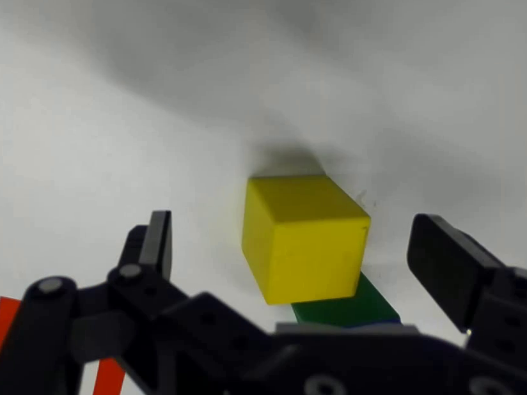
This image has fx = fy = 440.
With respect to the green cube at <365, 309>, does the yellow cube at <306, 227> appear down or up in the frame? up
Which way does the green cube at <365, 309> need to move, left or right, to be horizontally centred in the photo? left
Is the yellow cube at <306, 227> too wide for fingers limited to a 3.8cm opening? Yep.
